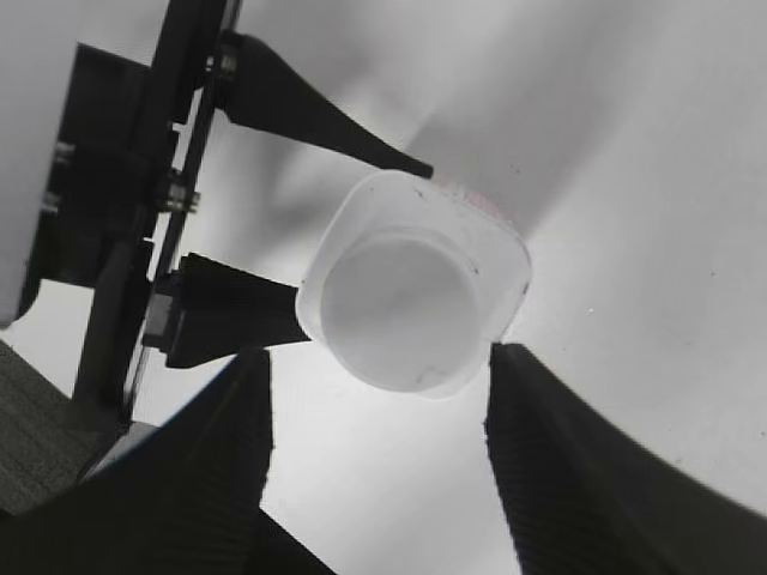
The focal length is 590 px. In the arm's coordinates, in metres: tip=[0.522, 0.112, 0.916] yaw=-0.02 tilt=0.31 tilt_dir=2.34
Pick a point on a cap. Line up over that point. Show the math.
Cap: at (402, 306)
Going straight down, the gripper lands at: (396, 357)
Gap right in the picture ≈ 0.001 m
Gap up in the picture ≈ 0.013 m
Picture right, in the arm's axes = (cos(yaw), sin(yaw)) = (cos(-0.02), sin(-0.02)) = (1.000, -0.020)
Picture up, in the arm's axes = (-sin(yaw), cos(yaw)) = (0.020, 1.000)
Move = gap right * picture right + gap up * picture up = 0.001 * (1.000, -0.020) + 0.013 * (0.020, 1.000) = (0.001, 0.013) m
Goal = tip + move = (0.522, 0.112) + (0.001, 0.013) = (0.523, 0.125) m
Distance to move = sqrt(0.001^2 + 0.013^2) = 0.013 m
Lined up to begin with (within 0.02 m)? 0.013 < 0.02, so yes
